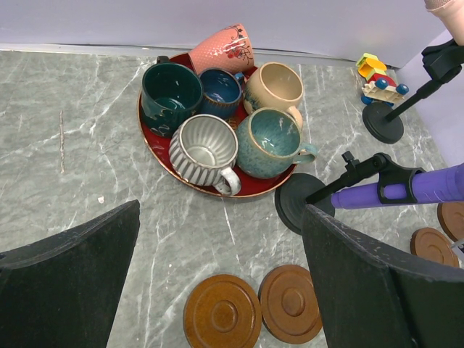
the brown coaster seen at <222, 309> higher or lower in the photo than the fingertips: lower
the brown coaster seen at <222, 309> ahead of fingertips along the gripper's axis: 2.3 cm
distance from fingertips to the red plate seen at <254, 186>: 32.9 cm
